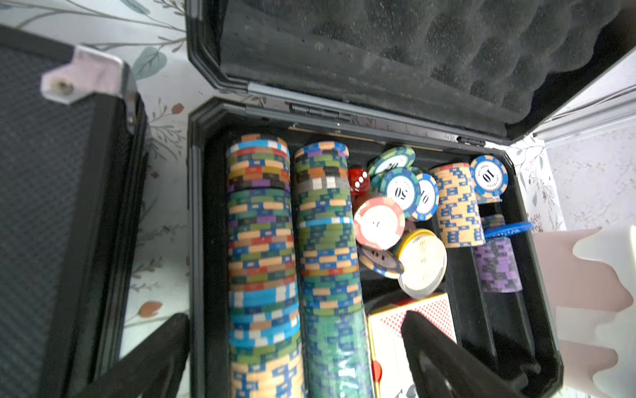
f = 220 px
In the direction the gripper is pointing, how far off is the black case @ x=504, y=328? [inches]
3.0 in
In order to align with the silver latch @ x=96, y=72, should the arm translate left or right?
Left
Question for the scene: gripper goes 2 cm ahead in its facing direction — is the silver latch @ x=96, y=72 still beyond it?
Yes
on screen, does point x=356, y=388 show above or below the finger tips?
Below
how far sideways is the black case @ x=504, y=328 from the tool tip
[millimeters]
197 mm right
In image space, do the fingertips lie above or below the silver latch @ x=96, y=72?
Below
